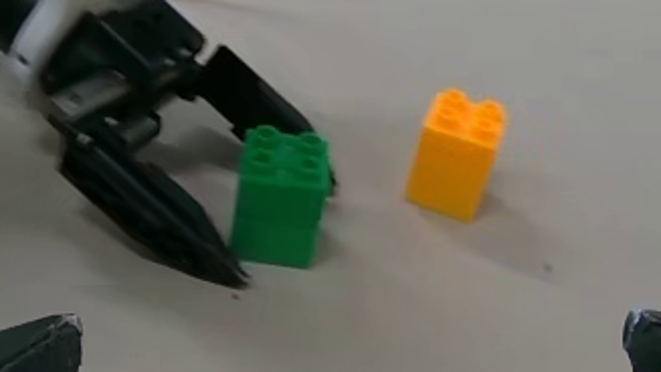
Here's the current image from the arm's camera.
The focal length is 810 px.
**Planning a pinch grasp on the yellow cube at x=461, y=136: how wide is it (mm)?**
About 28 millimetres.

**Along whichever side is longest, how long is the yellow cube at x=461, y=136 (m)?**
Maybe 0.045 metres.

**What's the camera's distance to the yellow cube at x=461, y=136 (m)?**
I'd estimate 0.304 metres.

